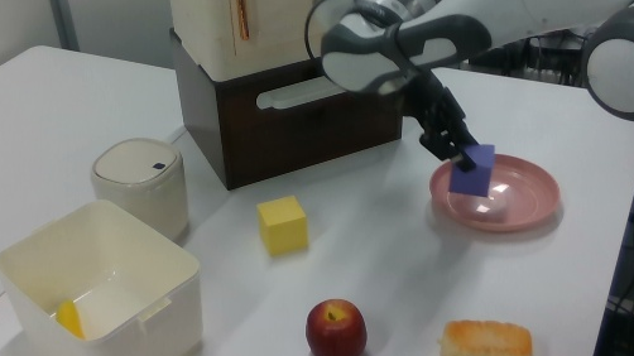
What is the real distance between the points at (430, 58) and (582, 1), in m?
0.190
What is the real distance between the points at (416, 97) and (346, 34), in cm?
20.2
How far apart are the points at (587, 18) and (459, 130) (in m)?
0.454
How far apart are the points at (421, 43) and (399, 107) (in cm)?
27.2
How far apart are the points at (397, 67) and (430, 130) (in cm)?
22.5
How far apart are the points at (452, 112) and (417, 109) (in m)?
0.079
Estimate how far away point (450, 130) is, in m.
1.144
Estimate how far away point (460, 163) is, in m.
1.161
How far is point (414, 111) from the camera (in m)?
1.132
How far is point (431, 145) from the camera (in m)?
1.125
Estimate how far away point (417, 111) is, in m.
1.130
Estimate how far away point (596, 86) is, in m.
0.691
